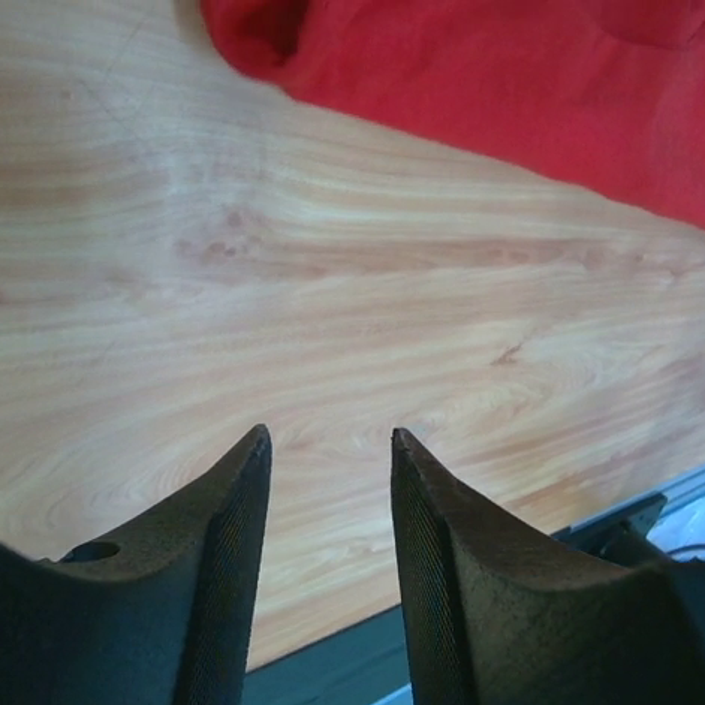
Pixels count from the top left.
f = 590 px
How far do I shift left or right to line up with the red cloth seen at 657,104?
=> Right: 14.9cm
how far forward along the approach axis is the red cloth seen at 657,104 relative to the finger tips
=> 18.2cm
